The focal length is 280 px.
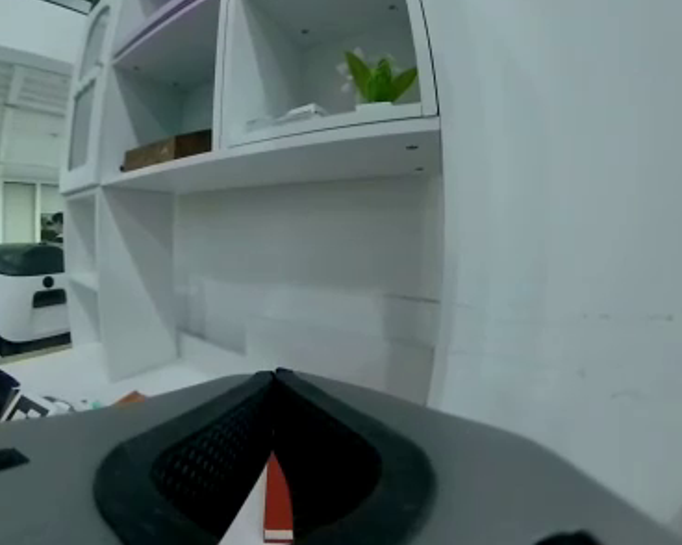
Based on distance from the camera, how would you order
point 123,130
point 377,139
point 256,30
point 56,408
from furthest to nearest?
point 123,130, point 56,408, point 256,30, point 377,139

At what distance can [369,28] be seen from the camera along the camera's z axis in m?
0.45

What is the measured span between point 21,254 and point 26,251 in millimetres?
30

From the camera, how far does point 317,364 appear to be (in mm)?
594

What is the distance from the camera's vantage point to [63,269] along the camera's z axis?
0.89 meters

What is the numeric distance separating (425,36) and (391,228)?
0.34 metres

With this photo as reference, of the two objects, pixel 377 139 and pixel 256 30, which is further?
pixel 256 30

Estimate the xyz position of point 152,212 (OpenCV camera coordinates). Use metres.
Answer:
(-0.500, -0.151, 0.625)

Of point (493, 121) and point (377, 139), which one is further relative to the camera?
point (493, 121)

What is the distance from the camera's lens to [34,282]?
29.94 inches

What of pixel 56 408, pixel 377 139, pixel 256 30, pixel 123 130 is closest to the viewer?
pixel 377 139

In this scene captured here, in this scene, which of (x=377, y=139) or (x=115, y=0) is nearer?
(x=377, y=139)

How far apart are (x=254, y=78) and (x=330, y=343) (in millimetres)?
523

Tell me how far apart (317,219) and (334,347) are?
0.885 feet

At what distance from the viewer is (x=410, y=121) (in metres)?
0.27

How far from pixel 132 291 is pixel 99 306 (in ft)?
0.31

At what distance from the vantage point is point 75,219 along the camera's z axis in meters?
0.60

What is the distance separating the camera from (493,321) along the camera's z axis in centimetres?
46.6

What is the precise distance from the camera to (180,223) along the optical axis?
0.75 metres

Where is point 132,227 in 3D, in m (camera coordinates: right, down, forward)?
(-0.524, -0.102, 0.575)

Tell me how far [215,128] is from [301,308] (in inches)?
16.69

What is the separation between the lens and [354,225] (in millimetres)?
563

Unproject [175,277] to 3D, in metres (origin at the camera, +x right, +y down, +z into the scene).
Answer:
(-0.519, 0.028, 0.786)
